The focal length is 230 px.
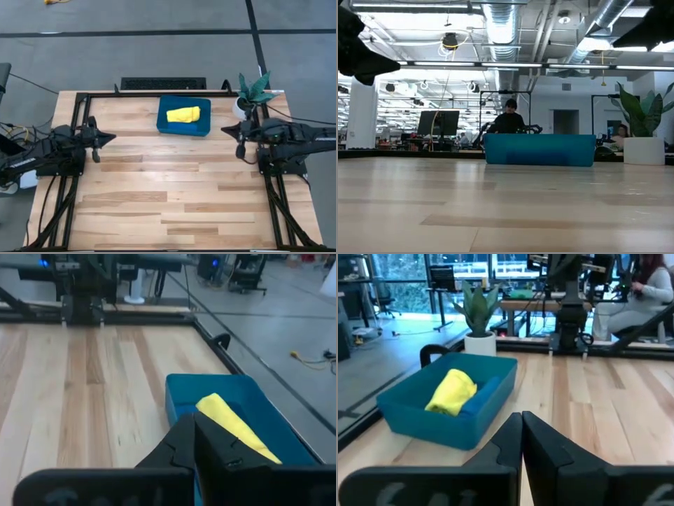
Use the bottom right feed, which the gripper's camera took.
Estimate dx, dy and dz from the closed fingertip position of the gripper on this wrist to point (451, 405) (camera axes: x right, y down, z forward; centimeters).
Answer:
(-10.3, 2.5, 28.9)

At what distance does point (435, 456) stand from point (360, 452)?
12.4cm

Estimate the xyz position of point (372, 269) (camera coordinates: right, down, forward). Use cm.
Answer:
(-238.2, -198.3, 395.4)

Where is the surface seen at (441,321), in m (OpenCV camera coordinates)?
(-1.281, -1.155, 4.444)

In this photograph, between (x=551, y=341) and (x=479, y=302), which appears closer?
(x=479, y=302)

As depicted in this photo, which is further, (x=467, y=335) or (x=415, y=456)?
(x=467, y=335)

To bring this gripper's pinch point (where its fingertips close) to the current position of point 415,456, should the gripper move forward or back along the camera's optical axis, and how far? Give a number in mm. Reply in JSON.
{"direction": "forward", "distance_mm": 232}

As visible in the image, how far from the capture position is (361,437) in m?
0.380

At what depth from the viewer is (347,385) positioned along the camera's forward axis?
237.9 centimetres

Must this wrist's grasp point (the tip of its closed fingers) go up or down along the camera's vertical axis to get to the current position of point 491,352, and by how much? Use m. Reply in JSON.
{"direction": "up", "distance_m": 0.109}

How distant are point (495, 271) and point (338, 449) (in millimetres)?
3610

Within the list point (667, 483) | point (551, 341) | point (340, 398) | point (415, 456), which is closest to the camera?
point (667, 483)

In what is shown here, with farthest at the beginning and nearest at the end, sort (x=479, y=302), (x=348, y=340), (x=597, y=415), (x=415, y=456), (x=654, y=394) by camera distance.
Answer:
1. (x=348, y=340)
2. (x=479, y=302)
3. (x=654, y=394)
4. (x=597, y=415)
5. (x=415, y=456)

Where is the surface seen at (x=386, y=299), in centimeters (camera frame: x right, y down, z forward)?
(-225.5, -152.8, 419.6)

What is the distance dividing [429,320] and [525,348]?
166.61 inches

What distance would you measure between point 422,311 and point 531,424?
4689 mm

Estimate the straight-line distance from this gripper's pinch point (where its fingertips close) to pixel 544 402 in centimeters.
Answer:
38.2

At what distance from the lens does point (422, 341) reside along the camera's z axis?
3.778 meters

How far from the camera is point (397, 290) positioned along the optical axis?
4207 millimetres

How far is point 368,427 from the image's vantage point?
15.88 inches

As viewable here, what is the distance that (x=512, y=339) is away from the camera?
843 millimetres

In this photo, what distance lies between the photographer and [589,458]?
0.203 feet

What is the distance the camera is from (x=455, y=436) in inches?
13.59

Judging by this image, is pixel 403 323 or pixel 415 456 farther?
pixel 403 323

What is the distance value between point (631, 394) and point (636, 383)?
75 millimetres

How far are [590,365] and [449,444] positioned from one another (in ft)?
1.586

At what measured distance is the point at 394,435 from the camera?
0.389 m
